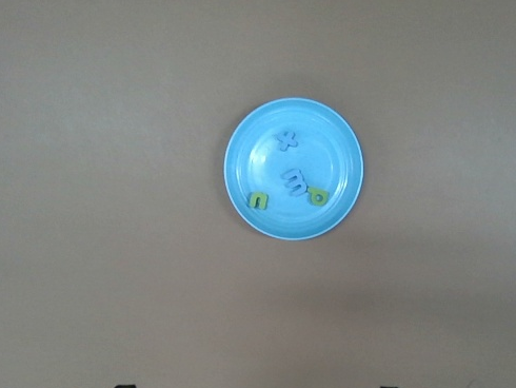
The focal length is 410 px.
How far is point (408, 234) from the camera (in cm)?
63.8
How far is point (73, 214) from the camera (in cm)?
59.9
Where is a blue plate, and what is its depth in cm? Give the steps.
Position in the image: (293, 161)
Edges: (293, 98), (293, 239)
Apparent size = 239 - 98 = 141 px
Real size ≈ 19.9 cm
Distance from the camera = focal length · real size / apparent size = 410 · 19.9 / 141 = 57.9 cm
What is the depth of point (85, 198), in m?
0.595
